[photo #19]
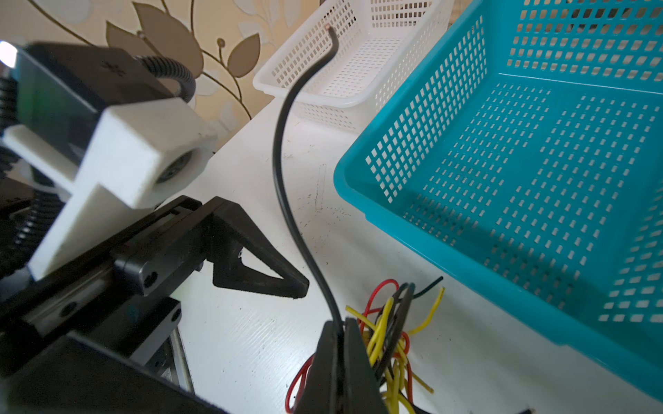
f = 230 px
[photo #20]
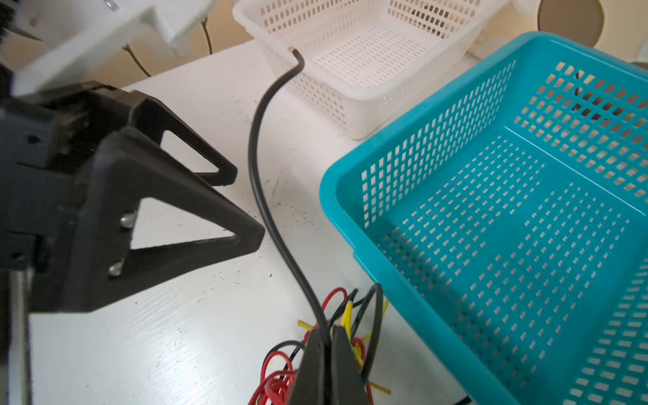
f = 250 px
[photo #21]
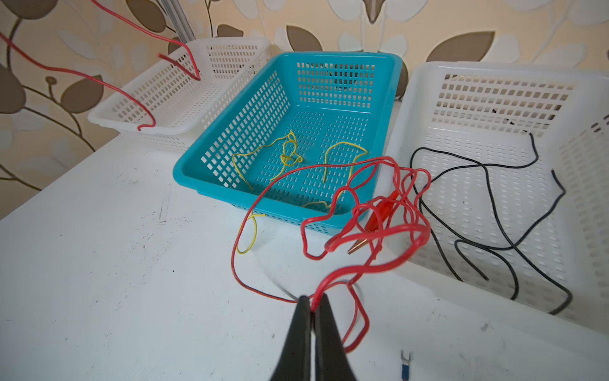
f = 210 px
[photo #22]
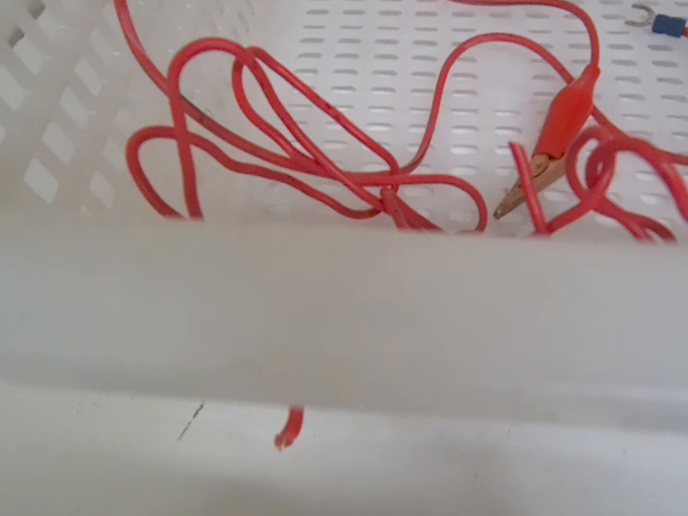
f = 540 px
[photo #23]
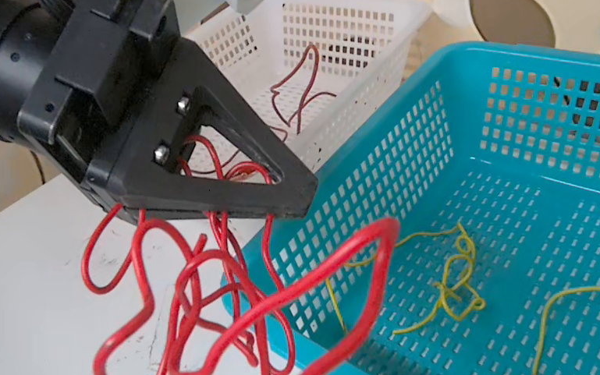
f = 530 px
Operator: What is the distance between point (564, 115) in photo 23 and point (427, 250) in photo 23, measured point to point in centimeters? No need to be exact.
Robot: 16 cm.
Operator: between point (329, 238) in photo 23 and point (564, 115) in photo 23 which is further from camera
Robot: Point (564, 115) in photo 23.
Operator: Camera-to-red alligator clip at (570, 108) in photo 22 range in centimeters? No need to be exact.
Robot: 19 cm.
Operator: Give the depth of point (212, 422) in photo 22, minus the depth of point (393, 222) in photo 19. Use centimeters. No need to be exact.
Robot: -4 cm.
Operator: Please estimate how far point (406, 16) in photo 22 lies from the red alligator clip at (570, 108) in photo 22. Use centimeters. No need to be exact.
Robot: 9 cm.
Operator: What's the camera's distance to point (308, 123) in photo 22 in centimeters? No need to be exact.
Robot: 21 cm.
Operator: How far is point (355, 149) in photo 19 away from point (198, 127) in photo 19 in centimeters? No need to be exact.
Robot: 17 cm.
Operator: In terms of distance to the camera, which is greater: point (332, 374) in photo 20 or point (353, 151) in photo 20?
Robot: Point (353, 151) in photo 20.
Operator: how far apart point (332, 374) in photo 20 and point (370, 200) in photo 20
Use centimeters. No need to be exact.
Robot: 19 cm.
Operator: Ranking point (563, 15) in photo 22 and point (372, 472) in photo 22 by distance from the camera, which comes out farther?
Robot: Point (563, 15) in photo 22.
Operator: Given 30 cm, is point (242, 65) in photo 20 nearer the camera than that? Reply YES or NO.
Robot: NO.
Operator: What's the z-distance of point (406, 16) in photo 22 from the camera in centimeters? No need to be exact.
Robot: 24 cm.
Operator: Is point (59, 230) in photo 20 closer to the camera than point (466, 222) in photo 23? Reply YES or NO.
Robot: YES.
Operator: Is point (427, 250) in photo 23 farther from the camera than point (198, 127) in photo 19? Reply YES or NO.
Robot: YES.
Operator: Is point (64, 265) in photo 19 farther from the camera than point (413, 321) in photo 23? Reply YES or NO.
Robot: NO.
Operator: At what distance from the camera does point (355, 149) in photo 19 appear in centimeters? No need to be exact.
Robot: 24 cm.
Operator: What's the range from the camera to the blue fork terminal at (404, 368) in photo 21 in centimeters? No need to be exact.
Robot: 22 cm.
